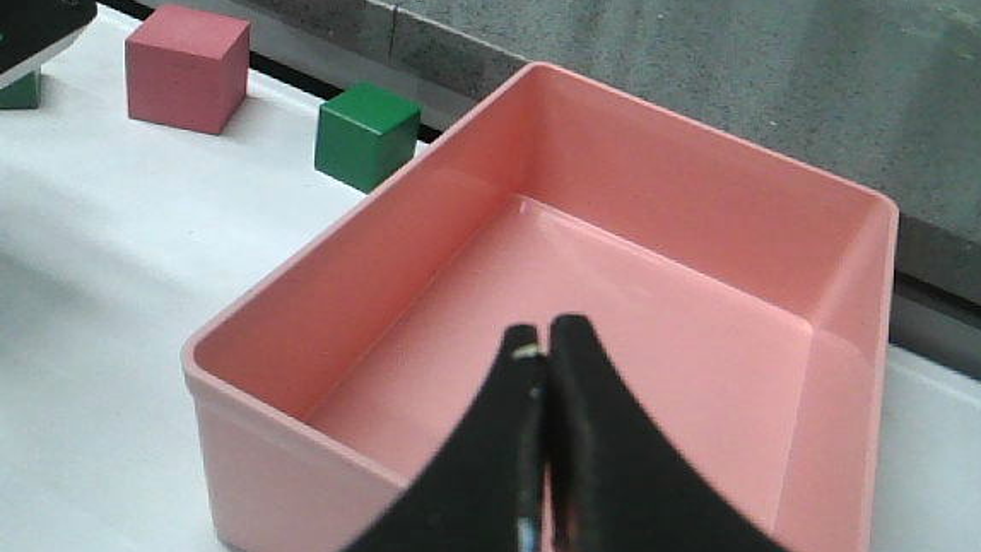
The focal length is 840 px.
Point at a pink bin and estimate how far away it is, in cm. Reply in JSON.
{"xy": [547, 74], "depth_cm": 53.4}
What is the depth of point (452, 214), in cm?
48.2
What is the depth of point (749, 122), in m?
0.559
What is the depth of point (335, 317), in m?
0.386
